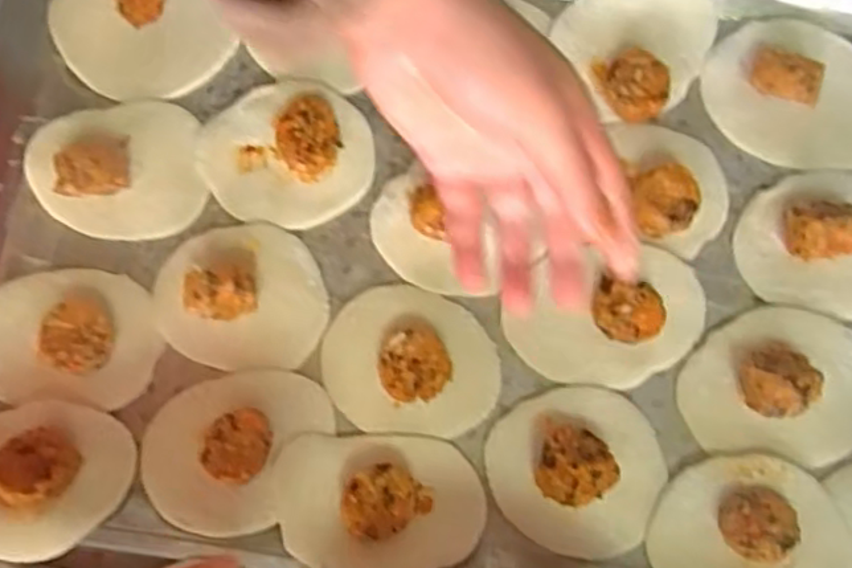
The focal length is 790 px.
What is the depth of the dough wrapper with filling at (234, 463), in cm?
44.3
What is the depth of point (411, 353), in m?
0.441
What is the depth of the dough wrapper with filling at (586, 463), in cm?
43.1
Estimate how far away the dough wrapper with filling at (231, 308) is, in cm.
45.6
